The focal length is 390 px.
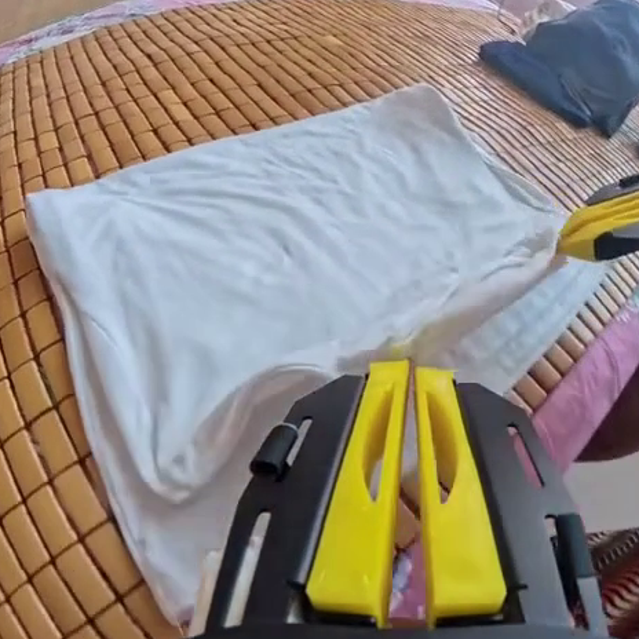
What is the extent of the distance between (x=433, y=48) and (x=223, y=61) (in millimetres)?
377

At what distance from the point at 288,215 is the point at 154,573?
0.873 ft

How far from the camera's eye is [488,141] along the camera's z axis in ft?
1.44

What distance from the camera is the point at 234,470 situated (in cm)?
21.2

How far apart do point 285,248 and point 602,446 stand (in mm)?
483

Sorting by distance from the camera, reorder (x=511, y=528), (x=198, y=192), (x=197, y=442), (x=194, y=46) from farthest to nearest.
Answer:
1. (x=194, y=46)
2. (x=198, y=192)
3. (x=197, y=442)
4. (x=511, y=528)

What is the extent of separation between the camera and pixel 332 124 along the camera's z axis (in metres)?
0.40

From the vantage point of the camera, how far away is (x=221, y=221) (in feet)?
1.01

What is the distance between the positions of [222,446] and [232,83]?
41.9 centimetres

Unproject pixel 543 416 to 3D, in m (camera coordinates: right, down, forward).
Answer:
(0.166, 0.072, 0.253)

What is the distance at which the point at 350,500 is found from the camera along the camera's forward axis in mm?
74

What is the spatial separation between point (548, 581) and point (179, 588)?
0.19 metres

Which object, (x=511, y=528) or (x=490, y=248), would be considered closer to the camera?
(x=511, y=528)

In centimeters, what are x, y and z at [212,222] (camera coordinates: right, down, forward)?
(-8.6, -7.6, 30.7)

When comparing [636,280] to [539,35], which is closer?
[636,280]

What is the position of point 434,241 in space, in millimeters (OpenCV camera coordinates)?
(97, -69, 324)

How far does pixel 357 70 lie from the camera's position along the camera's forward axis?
1.614 feet

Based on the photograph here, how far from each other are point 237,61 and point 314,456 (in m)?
0.55

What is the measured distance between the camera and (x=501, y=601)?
0.163 ft

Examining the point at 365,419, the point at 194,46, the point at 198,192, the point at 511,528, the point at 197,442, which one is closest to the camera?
the point at 511,528

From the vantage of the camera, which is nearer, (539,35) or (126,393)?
(126,393)

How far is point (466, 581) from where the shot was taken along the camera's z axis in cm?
5.4

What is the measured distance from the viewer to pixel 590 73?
520 millimetres
